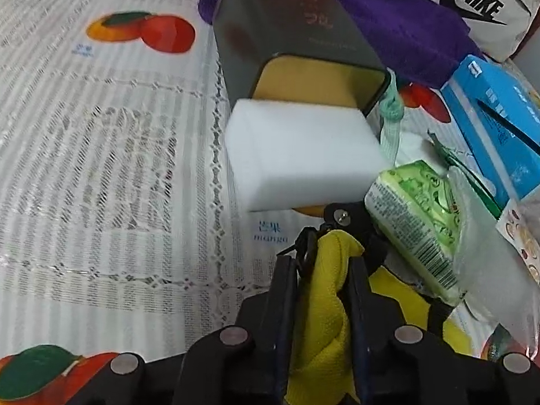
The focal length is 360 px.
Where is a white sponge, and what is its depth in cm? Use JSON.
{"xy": [300, 151], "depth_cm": 16.9}
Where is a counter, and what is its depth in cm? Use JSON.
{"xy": [63, 134], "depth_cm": 15.0}
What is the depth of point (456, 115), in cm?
33.3
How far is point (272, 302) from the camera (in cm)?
9.2
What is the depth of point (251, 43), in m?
0.173
